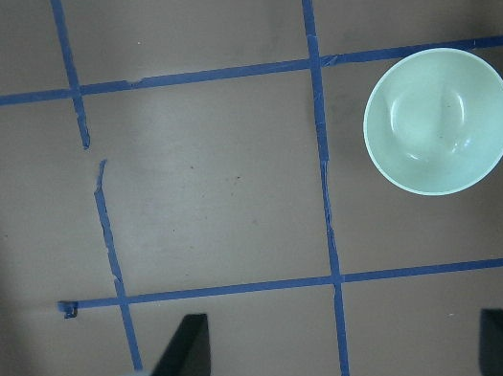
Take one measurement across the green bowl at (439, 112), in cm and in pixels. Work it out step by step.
Real size ≈ 13.3 cm
Opposite edges: (437, 49), (437, 194)
Size in the image = 194 - 49 = 145 px
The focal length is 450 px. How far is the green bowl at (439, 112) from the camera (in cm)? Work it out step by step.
Distance = focal length · real size / size in the image = 450 · 13.3 / 145 = 41.3 cm
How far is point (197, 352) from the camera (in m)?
0.131
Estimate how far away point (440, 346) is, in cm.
52.1
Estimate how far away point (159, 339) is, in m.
0.521
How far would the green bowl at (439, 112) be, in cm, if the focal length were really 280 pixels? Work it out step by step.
Distance = focal length · real size / size in the image = 280 · 13.3 / 145 = 25.7 cm
